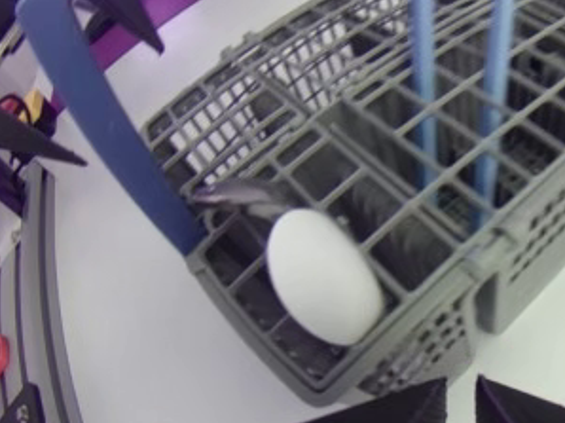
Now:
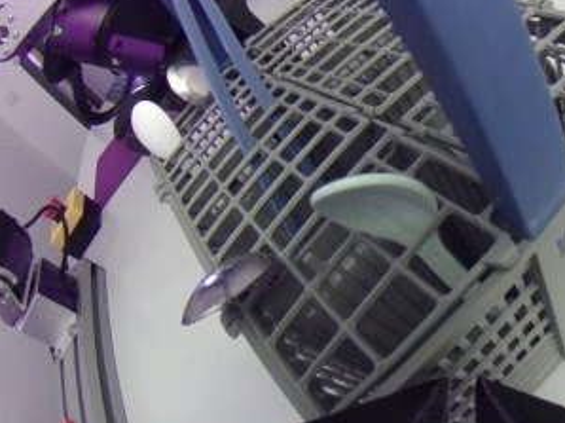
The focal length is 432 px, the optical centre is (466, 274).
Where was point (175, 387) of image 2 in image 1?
[118, 314]
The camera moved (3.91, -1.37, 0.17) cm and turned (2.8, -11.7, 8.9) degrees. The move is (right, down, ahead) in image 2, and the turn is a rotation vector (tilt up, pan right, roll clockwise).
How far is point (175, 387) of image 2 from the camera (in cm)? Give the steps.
Same point in image 1: (118, 314)
Lens distortion: too large to triangulate
Depth by eye ≈ 27.0 cm
